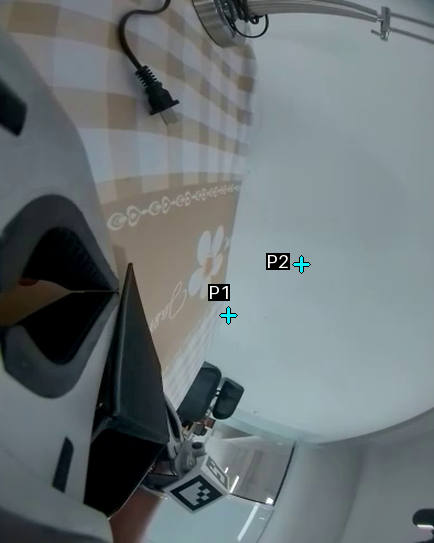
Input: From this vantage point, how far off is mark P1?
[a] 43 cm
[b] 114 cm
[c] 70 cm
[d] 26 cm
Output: [c]
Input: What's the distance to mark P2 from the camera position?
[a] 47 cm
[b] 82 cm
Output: [a]
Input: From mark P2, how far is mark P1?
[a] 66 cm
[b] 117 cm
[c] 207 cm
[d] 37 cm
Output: [d]
